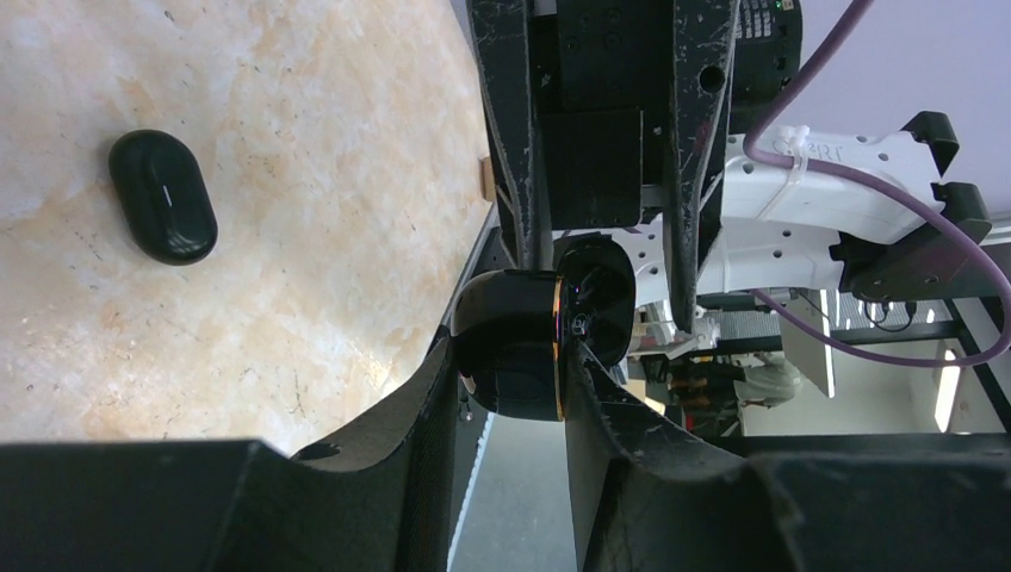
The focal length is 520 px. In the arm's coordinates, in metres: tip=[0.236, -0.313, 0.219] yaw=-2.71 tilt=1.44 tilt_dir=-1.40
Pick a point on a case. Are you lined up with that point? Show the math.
Case: at (507, 340)
Where the gripper would land, going straight down: (116, 408)
Error right in the picture ~ -0.020 m (as if seen from straight overhead; perspective puts the point's pixel right of the landing spot)
Error up in the picture ~ -0.003 m
Picture right, in the arm's axes = (cos(yaw), sin(yaw)) = (cos(-2.71), sin(-2.71)) = (-0.908, -0.418)
Picture up, in the arm's axes = (-sin(yaw), cos(yaw)) = (0.418, -0.908)
Move = error right * picture right + error up * picture up = -0.020 * (-0.908, -0.418) + (-0.003) * (0.418, -0.908) = (0.017, 0.011) m
New position = tip + move = (0.236, -0.313) + (0.017, 0.011) = (0.253, -0.302) m
Distance to move = sqrt(0.017**2 + 0.011**2) = 0.02025 m
Lined up (within 0.02 m)? 0.02025 >= 0.02, so no
